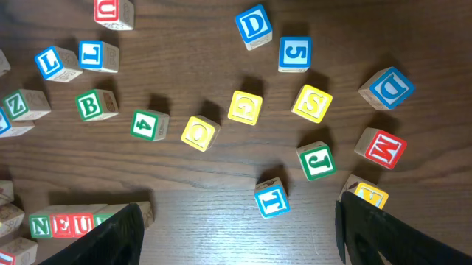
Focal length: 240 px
If this image were shown on a transparent display and viewed from its back, is the blue-lettered cube @ <56, 61> to the left or right of the yellow cube @ <246, 102>?
Right

Printed on a clear overhead transparency and flipped over, which side of the yellow cube @ <246, 102> would the blue-lettered cube @ <56, 61> show up on, left or right?
Right

Zoomed in at the bottom of this image and scrolling up, which of the yellow cube @ <246, 102> or the blue-lettered cube @ <56, 61> comes into view first?
The yellow cube

